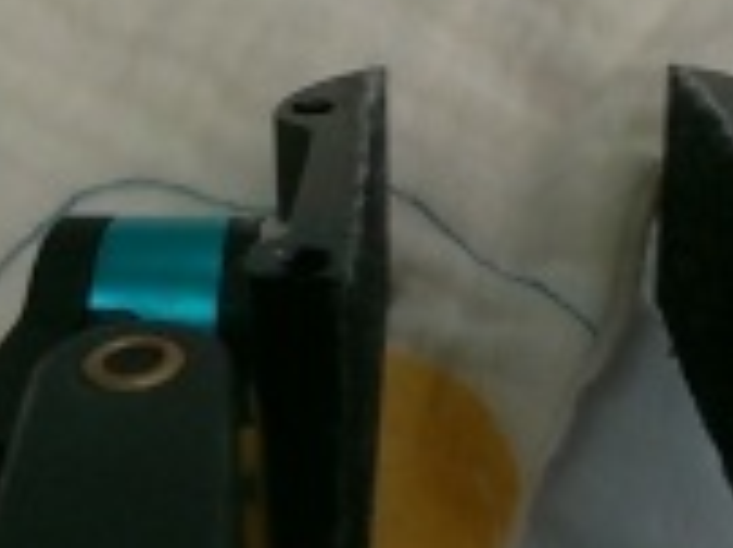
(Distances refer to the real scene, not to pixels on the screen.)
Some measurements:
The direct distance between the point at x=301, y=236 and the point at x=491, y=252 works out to 3 centimetres.
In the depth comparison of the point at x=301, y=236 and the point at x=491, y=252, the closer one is the point at x=301, y=236.
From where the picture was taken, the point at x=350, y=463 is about 8 centimetres away.
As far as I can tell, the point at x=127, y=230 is 8 centimetres from the camera.
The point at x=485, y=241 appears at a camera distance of 10 centimetres.
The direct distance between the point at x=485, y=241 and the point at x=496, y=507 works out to 2 centimetres.
